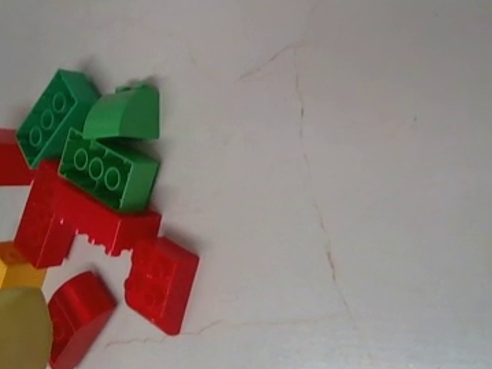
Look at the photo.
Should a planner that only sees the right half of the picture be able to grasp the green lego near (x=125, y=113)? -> No
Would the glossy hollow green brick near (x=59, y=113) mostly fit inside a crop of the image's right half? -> No
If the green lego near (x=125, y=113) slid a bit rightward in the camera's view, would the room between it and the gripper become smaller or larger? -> Smaller
